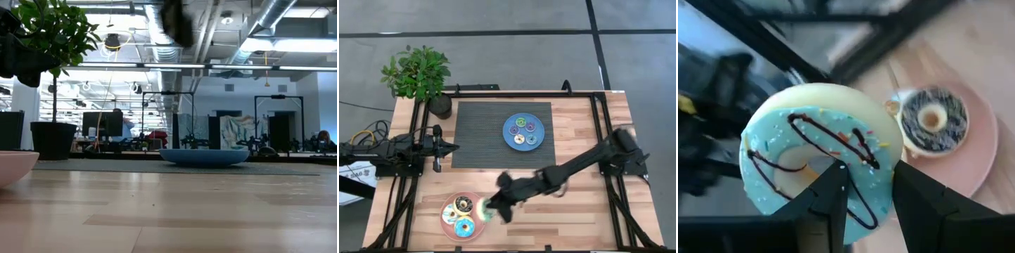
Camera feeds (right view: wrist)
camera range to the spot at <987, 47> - 31.2 centimeters
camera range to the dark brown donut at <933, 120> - 26.0 centimeters
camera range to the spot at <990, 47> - 30.8 centimeters
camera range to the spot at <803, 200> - 6.6 centimeters
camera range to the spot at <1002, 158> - 23.7 centimeters
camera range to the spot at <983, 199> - 23.2 centimeters
